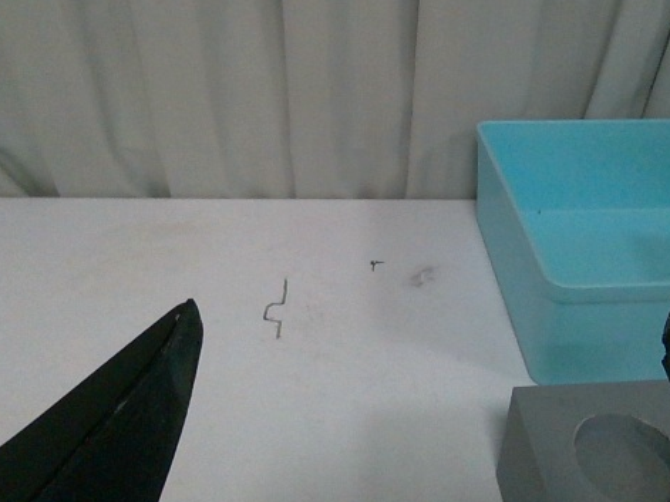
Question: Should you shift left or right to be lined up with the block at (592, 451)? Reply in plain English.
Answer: The block at (592, 451) is positioned to the gripper's right.

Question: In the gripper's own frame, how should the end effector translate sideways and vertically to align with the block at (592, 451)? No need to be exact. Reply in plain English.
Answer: To center the block at (592, 451) on the tool axis, the gripper moves 4 inches right and 7 inches down.

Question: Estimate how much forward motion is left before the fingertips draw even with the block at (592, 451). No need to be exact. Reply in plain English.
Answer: The fingertips would come level with the block at (592, 451) after a forward move of 4 inches.

